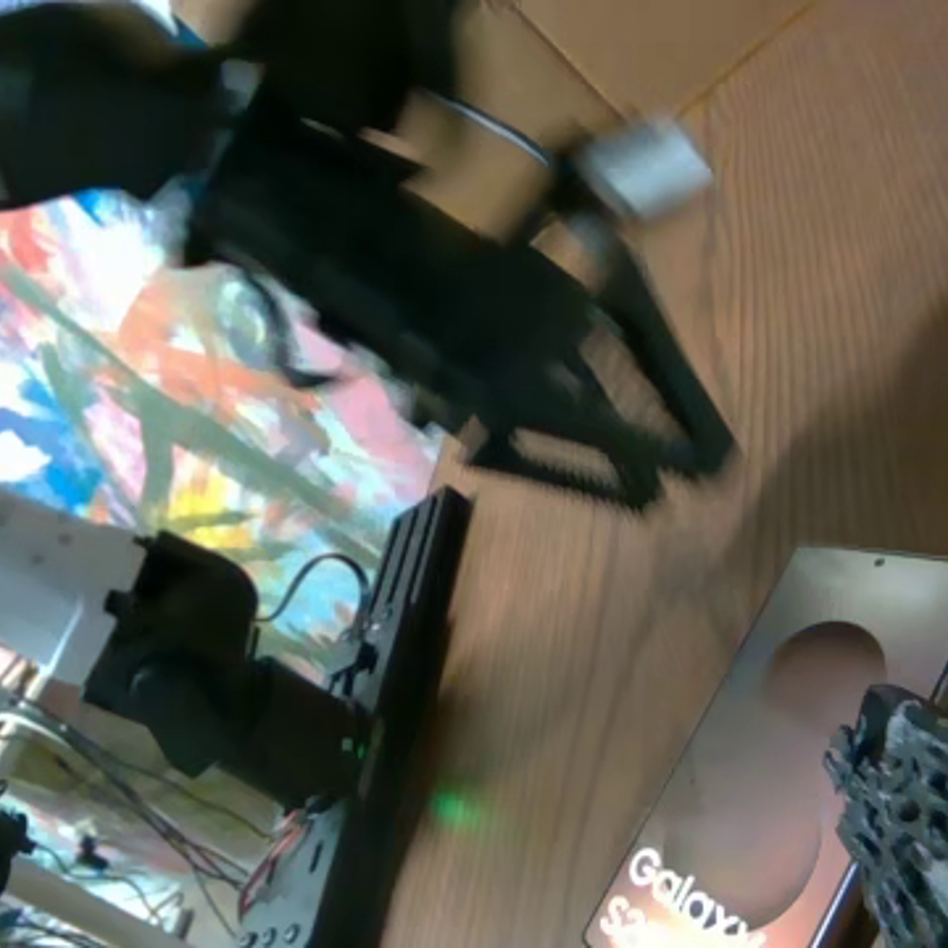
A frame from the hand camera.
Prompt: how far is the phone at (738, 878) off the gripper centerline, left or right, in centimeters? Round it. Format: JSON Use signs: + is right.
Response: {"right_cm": 11}

